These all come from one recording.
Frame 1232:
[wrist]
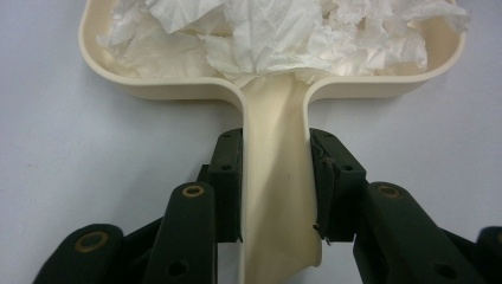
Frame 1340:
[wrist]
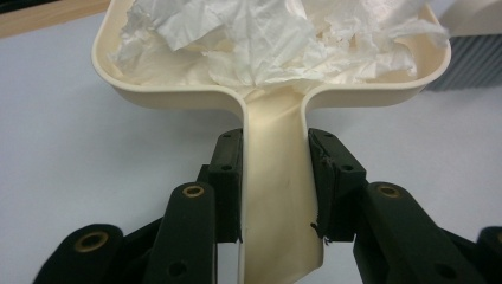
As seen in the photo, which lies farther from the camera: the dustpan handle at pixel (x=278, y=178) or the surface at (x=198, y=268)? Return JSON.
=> {"answer": "dustpan handle at pixel (x=278, y=178)"}
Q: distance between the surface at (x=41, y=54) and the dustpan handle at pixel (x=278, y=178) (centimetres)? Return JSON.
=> {"answer_cm": 30.1}
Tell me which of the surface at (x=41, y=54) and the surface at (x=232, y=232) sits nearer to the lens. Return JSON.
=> {"answer": "surface at (x=232, y=232)"}
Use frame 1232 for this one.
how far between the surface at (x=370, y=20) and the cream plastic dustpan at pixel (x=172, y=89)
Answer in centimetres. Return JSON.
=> {"answer_cm": 8.3}
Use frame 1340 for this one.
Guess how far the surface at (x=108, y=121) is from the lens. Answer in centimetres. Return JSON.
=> {"answer_cm": 21.6}
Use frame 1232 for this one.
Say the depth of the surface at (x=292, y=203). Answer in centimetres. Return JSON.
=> {"answer_cm": 9.0}
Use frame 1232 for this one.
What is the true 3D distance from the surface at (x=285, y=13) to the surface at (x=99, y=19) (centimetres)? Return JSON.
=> {"answer_cm": 8.0}
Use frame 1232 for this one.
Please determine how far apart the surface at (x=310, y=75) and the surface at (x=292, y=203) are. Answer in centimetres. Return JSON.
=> {"answer_cm": 4.9}
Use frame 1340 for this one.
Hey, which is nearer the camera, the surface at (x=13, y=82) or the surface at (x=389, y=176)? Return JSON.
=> {"answer": "surface at (x=389, y=176)"}
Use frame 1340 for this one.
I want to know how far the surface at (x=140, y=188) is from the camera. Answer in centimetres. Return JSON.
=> {"answer_cm": 18.3}
